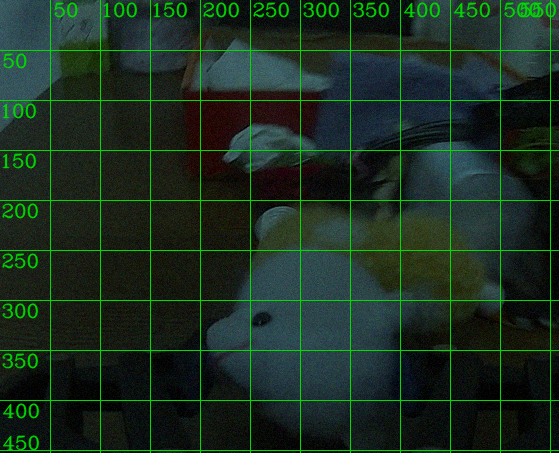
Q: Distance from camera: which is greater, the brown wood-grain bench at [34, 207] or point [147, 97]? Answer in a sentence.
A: Comparing how far the brown wood-grain bench at [34, 207] and point [147, 97] are from the camera, the farther is point [147, 97].
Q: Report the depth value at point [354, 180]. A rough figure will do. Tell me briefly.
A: From the lens, point [354, 180] is about 26 centimetres away.
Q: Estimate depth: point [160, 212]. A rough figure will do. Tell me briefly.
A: The depth of point [160, 212] is 29 centimetres.
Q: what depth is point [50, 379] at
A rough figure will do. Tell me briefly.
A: In camera coordinates, point [50, 379] has a depth of 8 centimetres.
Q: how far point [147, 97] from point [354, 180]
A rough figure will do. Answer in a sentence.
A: A string stretched from point [147, 97] to point [354, 180] would measure 30 centimetres.
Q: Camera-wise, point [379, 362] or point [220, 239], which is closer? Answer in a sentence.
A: Of point [379, 362] and point [220, 239], the lower depth value goes to point [379, 362].
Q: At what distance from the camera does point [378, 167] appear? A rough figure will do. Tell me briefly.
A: Measured from the camera, point [378, 167] is 26 centimetres away.
